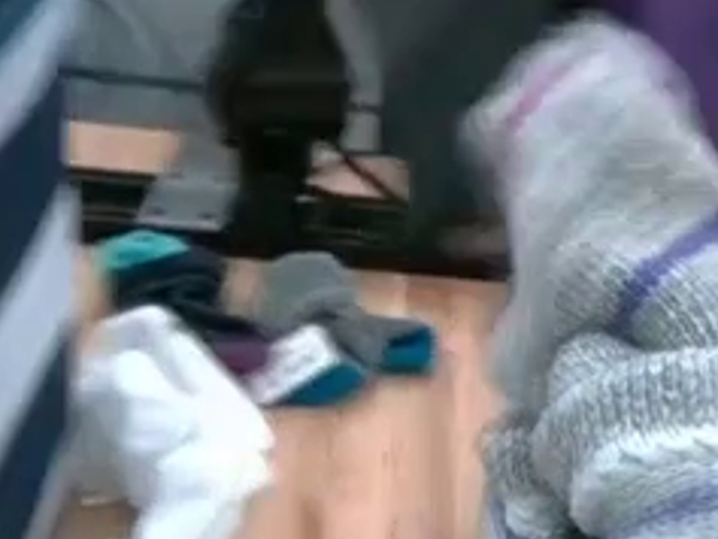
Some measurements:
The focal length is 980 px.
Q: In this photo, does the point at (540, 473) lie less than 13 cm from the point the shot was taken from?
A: yes
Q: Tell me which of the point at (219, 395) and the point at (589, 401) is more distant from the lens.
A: the point at (219, 395)
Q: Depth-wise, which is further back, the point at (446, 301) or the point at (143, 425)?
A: the point at (446, 301)
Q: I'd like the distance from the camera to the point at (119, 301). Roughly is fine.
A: 63 cm
